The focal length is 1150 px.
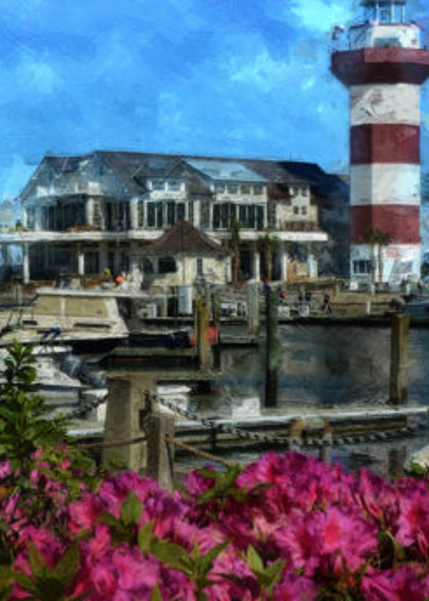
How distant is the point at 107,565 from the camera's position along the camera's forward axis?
2206 mm

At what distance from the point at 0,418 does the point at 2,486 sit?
1181 millimetres

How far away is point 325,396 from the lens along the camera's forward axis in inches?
1553

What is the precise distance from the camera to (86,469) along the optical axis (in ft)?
18.6

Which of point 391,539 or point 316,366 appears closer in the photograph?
point 391,539

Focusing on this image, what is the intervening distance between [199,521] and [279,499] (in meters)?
0.26

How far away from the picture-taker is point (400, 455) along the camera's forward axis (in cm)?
2096

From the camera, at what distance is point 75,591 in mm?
2085

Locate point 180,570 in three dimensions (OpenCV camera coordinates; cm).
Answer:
(-7, 58, 243)

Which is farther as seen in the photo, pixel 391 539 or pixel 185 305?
pixel 185 305

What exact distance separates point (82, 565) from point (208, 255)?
68.8 metres

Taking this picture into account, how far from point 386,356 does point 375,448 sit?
31.4 meters

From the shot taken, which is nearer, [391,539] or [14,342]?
[391,539]

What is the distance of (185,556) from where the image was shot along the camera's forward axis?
245cm

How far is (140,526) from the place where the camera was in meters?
2.68

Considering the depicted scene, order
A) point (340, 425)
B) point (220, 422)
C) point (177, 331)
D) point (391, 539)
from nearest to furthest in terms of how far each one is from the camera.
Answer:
1. point (391, 539)
2. point (220, 422)
3. point (340, 425)
4. point (177, 331)

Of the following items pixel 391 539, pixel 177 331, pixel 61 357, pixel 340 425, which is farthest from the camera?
pixel 177 331

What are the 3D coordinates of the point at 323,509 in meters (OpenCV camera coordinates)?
(0.28, 0.54, 2.96)

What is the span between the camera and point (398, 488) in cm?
315

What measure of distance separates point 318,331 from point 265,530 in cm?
6004

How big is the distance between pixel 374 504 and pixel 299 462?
0.31 m

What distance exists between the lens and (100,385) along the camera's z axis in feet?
91.8

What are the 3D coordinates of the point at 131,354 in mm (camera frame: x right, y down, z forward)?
(-3090, 2040, 42750)
